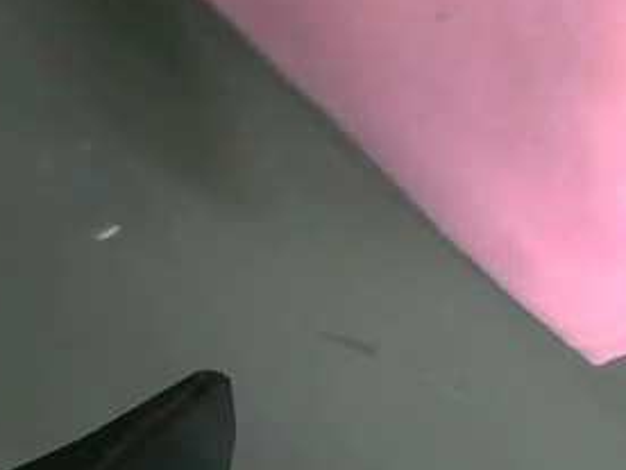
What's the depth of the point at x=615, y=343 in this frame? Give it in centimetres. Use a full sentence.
In this image, the depth of the point at x=615, y=343 is roughly 19.3 centimetres.
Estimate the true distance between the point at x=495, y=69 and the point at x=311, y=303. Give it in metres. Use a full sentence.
The straight-line distance between the point at x=495, y=69 and the point at x=311, y=303 is 0.075 metres.
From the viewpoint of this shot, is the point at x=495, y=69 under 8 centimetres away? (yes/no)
no
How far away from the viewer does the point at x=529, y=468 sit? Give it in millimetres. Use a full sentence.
From the lens, the point at x=529, y=468 is about 248 millimetres away.
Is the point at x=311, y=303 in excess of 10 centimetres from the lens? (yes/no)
yes
